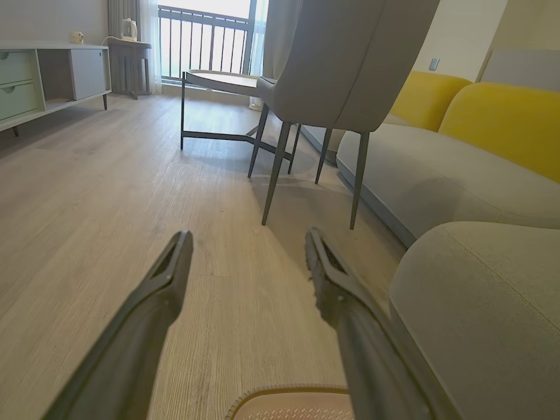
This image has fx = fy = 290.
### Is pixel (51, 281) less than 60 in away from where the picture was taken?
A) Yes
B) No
A

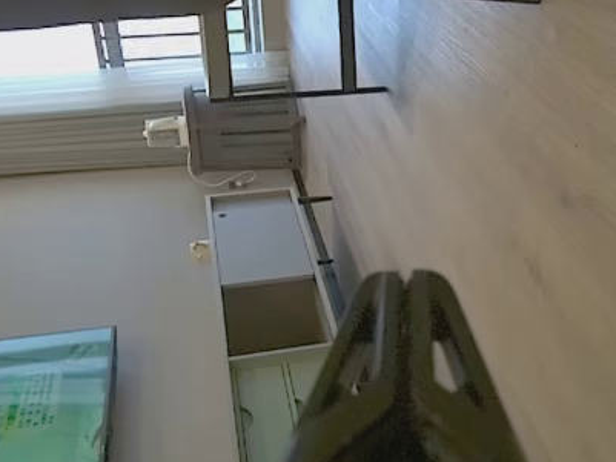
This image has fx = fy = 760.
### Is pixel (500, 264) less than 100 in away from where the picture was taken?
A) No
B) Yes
B

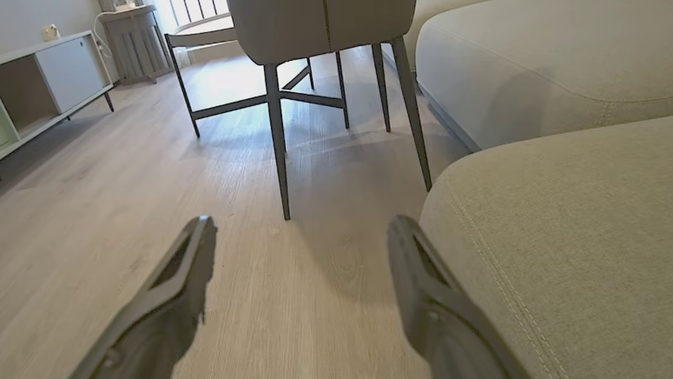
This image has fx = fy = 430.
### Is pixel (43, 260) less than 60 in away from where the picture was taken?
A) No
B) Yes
B

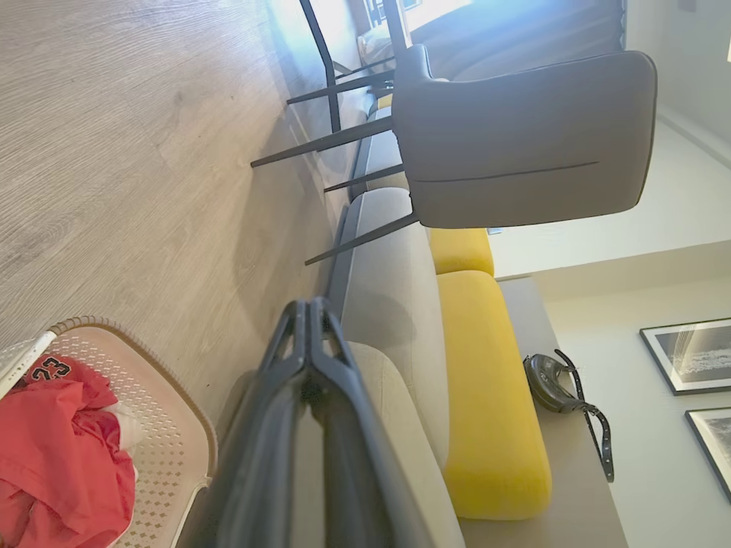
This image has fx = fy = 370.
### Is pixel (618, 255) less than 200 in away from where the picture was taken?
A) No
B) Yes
B

